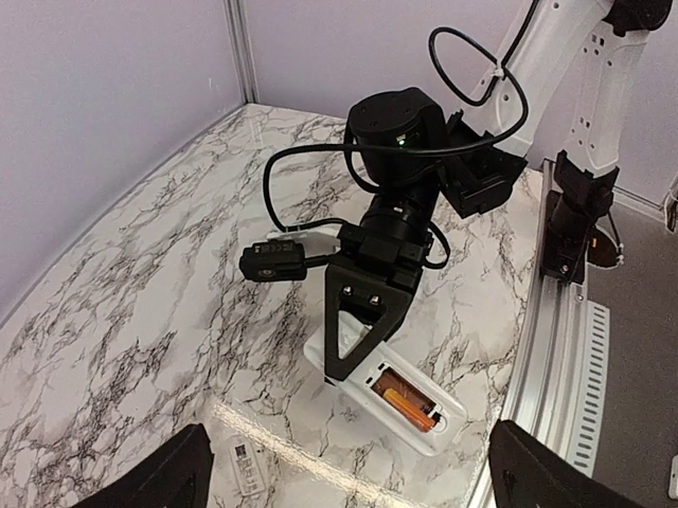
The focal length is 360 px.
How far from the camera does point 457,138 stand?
0.28 m

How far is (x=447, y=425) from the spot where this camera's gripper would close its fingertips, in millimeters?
168

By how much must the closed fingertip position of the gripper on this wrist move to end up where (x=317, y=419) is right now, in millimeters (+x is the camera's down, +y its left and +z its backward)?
(107, 30, -246)

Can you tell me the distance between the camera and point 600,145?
330 mm

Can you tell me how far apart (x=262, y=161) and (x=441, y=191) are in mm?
430

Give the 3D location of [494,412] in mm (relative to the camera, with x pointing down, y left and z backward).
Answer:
(158, -157, -332)

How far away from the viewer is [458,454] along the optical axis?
12.11 inches

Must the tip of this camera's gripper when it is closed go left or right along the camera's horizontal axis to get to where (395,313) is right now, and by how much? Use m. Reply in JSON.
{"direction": "right", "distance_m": 0.034}

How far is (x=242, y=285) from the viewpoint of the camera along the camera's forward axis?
454 mm

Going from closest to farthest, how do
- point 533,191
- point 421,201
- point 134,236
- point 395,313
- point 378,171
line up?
point 395,313 < point 378,171 < point 421,201 < point 134,236 < point 533,191

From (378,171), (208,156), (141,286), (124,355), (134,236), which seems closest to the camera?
(378,171)

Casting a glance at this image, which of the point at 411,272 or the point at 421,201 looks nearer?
the point at 411,272

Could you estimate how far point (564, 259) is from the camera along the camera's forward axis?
44.6cm

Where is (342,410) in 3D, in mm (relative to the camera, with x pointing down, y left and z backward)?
(152, 3, -345)

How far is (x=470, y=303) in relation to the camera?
0.42 m

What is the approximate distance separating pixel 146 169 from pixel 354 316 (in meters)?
0.61

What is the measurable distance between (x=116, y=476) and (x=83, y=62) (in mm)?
634

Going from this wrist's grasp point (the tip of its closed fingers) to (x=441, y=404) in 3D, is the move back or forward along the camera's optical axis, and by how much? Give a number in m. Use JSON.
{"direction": "forward", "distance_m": 0.145}

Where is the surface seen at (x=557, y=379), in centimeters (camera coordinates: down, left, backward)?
(13.6, -24.5, -34.8)

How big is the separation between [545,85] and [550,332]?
29.3cm

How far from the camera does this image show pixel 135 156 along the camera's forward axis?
0.62 m

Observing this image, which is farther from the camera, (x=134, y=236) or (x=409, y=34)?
(x=409, y=34)

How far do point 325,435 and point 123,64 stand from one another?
698mm

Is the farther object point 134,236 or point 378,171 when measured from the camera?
point 134,236

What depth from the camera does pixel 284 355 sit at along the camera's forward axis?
0.39m

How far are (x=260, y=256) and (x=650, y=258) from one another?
0.61 meters

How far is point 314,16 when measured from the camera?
635mm
